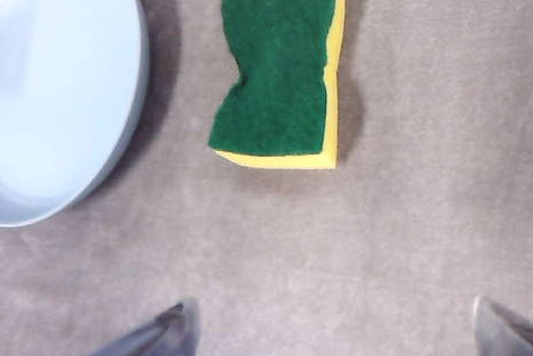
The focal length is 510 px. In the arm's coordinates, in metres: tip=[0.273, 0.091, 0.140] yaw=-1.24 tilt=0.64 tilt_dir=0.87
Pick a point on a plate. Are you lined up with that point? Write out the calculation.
Plate: at (58, 60)
Spot straight below the gripper: (431, 307)
Error right in the picture: about -0.251 m
Error up in the picture: about 0.165 m
Picture right, in the arm's axes = (cos(yaw), sin(yaw)) = (cos(-1.24), sin(-1.24)) = (0.325, -0.946)
Picture up, in the arm's axes = (-sin(yaw), cos(yaw)) = (0.946, 0.325)
Move = error right * picture right + error up * picture up = -0.251 * (0.325, -0.946) + 0.165 * (0.946, 0.325) = (0.075, 0.291) m
Target = tip + move = (0.273, 0.091) + (0.075, 0.291) = (0.348, 0.382) m
Length of the move = sqrt(0.075^2 + 0.291^2) = 0.301 m
Lined up (within 0.02 m)? 0.301 >= 0.02, so no
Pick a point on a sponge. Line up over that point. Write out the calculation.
Sponge: at (282, 8)
Spot straight below the gripper: (431, 307)
Error right in the picture: about -0.063 m
Error up in the picture: about 0.148 m
Picture right, in the arm's axes = (cos(yaw), sin(yaw)) = (cos(-1.24), sin(-1.24)) = (0.325, -0.946)
Picture up, in the arm's axes = (-sin(yaw), cos(yaw)) = (0.946, 0.325)
Move = error right * picture right + error up * picture up = -0.063 * (0.325, -0.946) + 0.148 * (0.946, 0.325) = (0.120, 0.108) m
Target = tip + move = (0.273, 0.091) + (0.120, 0.108) = (0.393, 0.199) m
Length of the move = sqrt(0.120^2 + 0.108^2) = 0.161 m
Already lined up (within 0.02 m)? 0.161 >= 0.02, so no
